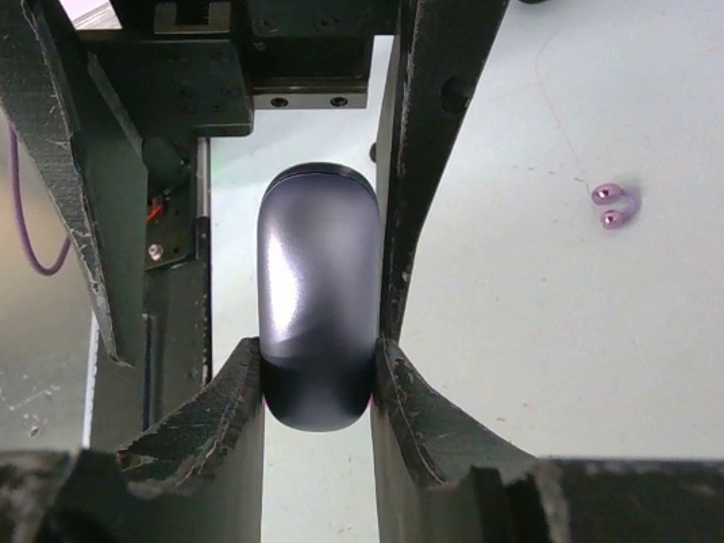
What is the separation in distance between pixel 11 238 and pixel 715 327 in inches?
26.25

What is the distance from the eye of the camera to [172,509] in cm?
4.5

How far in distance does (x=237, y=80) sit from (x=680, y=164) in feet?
1.103

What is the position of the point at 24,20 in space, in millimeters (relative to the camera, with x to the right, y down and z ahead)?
(-73, -54, 121)

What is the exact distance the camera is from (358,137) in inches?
19.83

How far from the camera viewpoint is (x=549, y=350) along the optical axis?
15.06 inches

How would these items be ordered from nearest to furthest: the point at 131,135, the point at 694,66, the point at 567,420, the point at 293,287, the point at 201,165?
the point at 293,287
the point at 131,135
the point at 567,420
the point at 694,66
the point at 201,165

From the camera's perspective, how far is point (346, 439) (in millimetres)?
408

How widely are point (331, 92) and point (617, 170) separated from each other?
289mm

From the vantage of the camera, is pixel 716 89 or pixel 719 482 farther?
pixel 716 89

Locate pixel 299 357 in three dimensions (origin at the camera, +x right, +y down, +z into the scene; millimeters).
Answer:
(-13, 18, 120)

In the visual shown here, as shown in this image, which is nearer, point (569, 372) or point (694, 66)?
point (569, 372)

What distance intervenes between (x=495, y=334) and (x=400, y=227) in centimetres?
26.2

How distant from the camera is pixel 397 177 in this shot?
15.0cm

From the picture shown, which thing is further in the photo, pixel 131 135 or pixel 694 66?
pixel 694 66

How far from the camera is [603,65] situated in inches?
17.55

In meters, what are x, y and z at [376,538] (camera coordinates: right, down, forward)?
(0.009, 0.175, 0.377)

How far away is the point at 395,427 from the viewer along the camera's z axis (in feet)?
0.301

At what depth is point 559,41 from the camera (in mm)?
467

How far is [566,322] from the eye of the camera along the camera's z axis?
38.6 centimetres

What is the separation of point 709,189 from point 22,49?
395mm

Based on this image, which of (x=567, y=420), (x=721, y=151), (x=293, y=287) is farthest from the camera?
(x=721, y=151)

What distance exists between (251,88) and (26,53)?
7.2 centimetres
